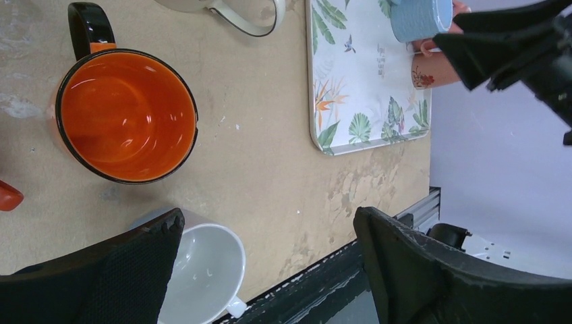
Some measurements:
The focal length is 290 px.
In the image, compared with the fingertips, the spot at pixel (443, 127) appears higher.
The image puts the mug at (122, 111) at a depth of 25.5 centimeters.
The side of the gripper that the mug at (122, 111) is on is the left.
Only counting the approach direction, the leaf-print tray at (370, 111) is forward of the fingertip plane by 35.9 centimeters.
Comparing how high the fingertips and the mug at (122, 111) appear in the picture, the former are lower.
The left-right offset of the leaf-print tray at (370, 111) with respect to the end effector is 15.9 centimeters to the right.
